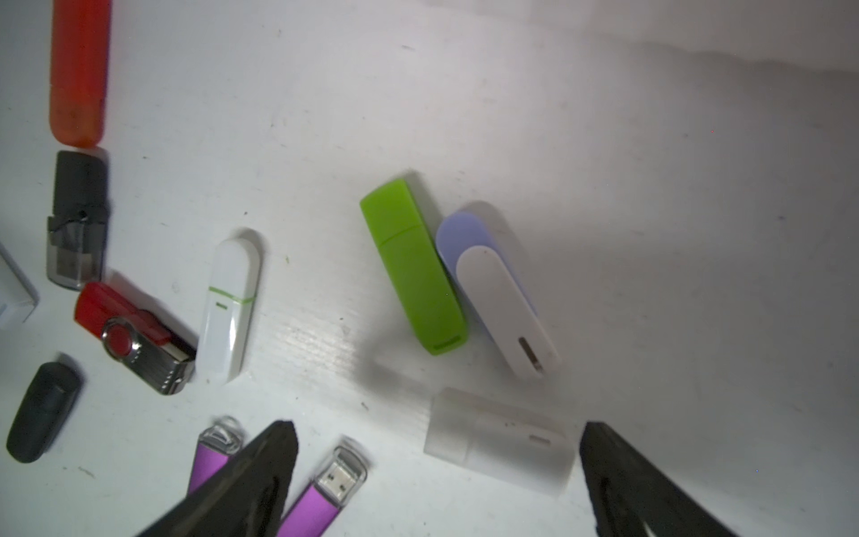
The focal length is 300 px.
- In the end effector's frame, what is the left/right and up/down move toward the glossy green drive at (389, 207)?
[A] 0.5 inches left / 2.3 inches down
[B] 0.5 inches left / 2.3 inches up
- B
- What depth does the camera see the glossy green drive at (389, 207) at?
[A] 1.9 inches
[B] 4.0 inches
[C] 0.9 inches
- B
